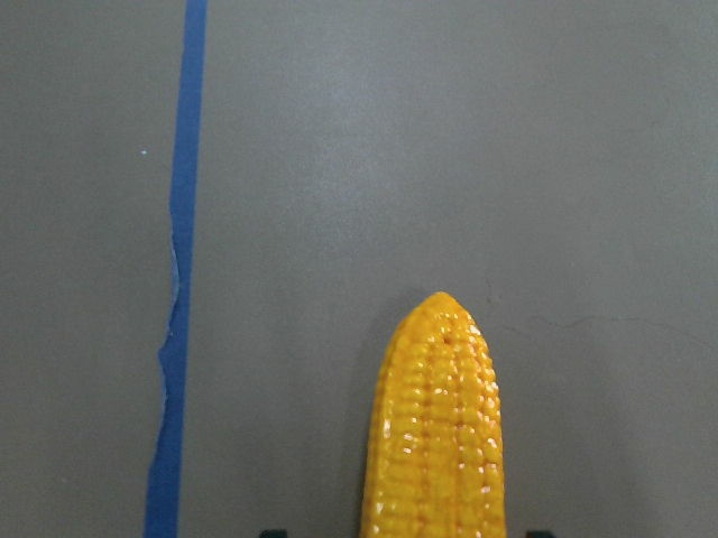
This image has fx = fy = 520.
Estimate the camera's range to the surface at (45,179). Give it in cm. About 21.0 cm from the camera.
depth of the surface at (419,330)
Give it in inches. 6.9 in.
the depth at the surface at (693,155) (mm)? Depth: 251 mm.
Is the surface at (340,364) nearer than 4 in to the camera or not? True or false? false
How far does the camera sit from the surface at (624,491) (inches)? 7.3 in.
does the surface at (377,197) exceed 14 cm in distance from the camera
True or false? true
